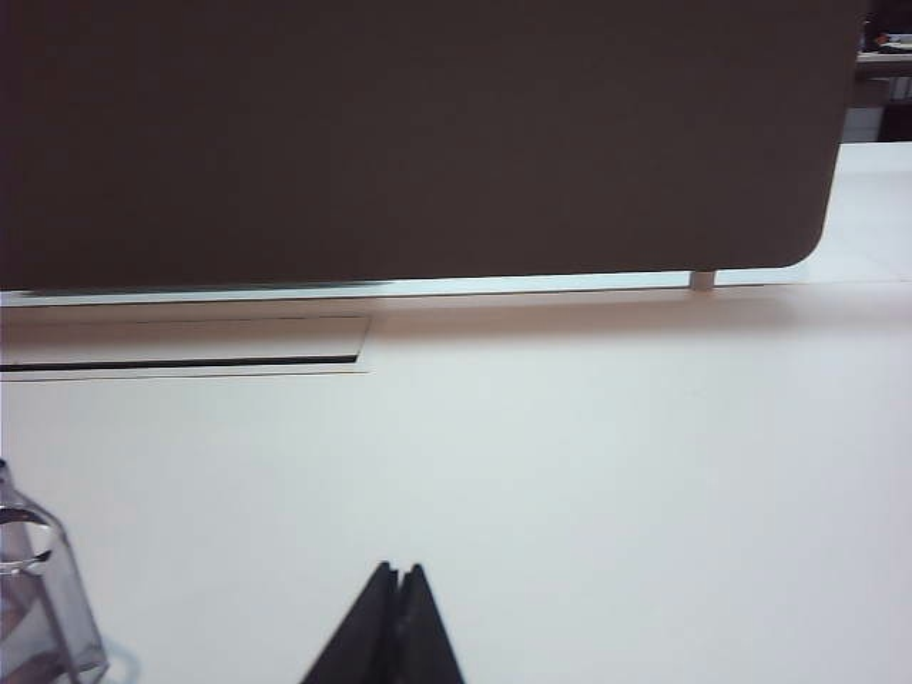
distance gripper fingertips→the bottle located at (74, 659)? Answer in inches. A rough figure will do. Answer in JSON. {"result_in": 8}
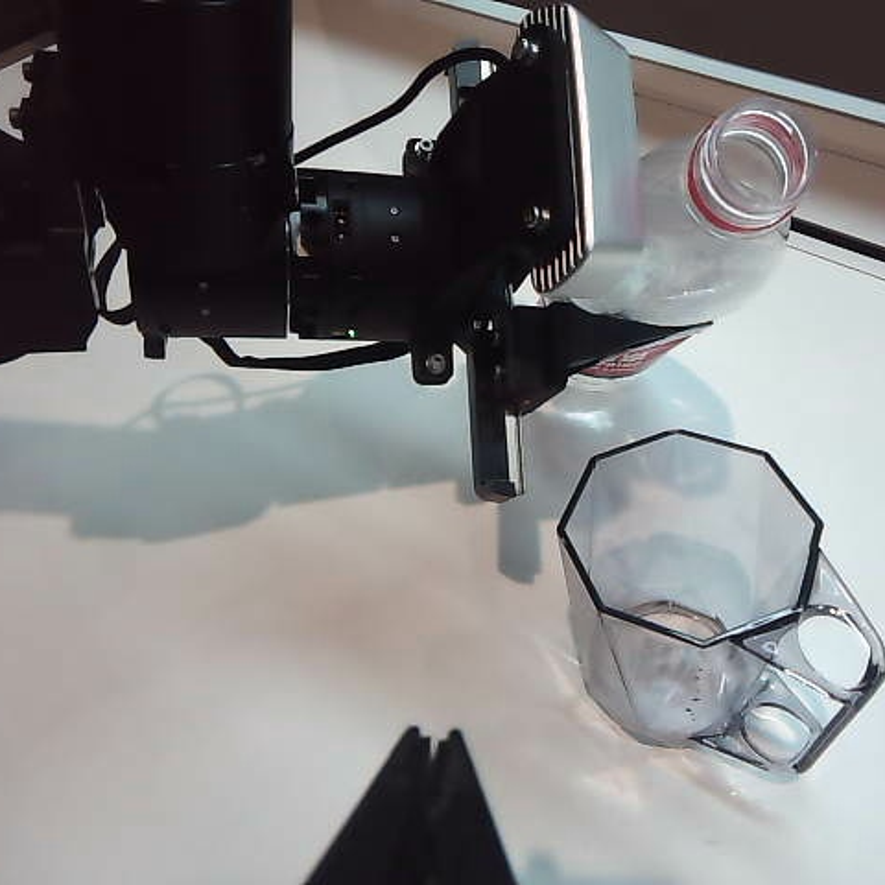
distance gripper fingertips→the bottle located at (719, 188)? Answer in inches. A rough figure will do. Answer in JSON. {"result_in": 7}
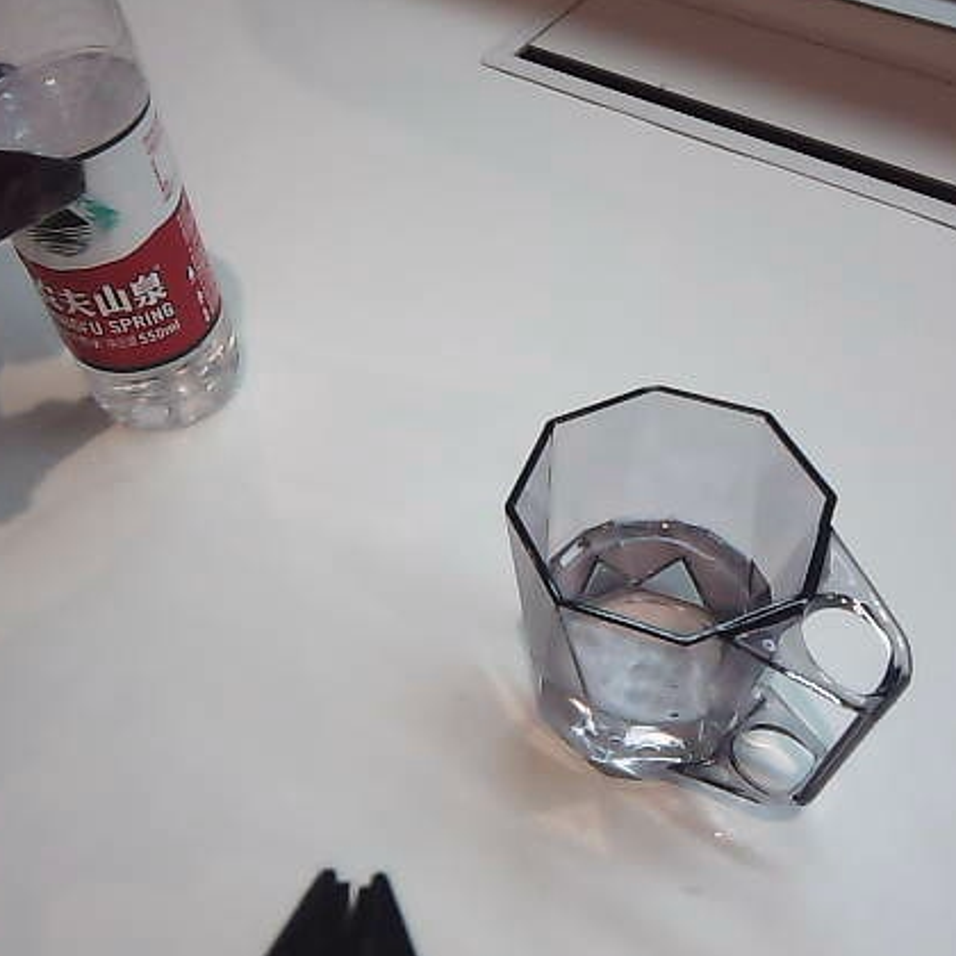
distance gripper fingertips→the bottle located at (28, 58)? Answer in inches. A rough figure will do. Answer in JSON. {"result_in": 11}
